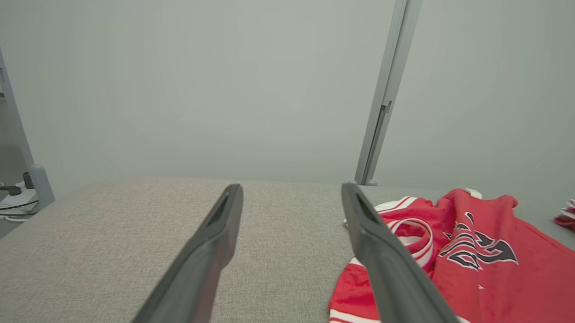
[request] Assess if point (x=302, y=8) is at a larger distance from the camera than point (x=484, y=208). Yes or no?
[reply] yes
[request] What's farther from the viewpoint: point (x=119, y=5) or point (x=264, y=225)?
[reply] point (x=119, y=5)
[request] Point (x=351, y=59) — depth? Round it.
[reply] approx. 0.64 meters
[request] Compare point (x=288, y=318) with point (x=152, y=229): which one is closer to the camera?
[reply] point (x=288, y=318)
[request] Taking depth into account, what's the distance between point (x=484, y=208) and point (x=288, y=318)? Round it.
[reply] approx. 0.39 meters
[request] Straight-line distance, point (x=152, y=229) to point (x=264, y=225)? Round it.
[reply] approx. 0.14 meters
